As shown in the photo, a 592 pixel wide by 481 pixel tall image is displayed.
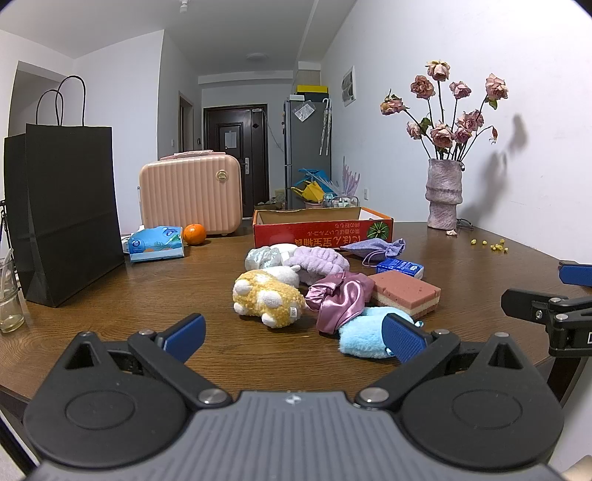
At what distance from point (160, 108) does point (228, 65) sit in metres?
1.865

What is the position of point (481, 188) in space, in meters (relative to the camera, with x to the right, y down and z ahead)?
(0.709, -0.224, 0.862)

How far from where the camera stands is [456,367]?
0.082m

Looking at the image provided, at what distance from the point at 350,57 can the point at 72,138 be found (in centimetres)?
258.3

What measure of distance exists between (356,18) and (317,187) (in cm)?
183.5

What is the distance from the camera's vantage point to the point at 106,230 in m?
0.503

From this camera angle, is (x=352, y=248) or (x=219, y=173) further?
(x=219, y=173)

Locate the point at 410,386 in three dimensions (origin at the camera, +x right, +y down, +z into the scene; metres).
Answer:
(0.031, 0.037, 0.062)

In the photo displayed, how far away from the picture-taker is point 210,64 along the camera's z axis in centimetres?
352.8

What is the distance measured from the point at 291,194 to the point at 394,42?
2243mm

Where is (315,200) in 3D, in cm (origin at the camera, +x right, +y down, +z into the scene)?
(21.8, -50.3, 292.7)

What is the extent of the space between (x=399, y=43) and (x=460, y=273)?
4.978 ft

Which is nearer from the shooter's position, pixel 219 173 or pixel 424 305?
pixel 424 305

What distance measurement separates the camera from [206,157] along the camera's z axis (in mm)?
716

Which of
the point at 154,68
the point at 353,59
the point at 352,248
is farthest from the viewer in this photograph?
the point at 154,68

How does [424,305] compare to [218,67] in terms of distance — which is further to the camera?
[218,67]

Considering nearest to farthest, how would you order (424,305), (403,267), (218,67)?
(424,305), (403,267), (218,67)

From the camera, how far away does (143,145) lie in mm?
2512

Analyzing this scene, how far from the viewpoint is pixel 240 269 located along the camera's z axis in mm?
536

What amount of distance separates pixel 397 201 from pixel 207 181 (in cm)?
128.3

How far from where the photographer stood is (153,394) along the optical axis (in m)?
0.054

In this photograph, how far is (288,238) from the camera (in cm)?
60.3

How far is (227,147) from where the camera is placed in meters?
4.677
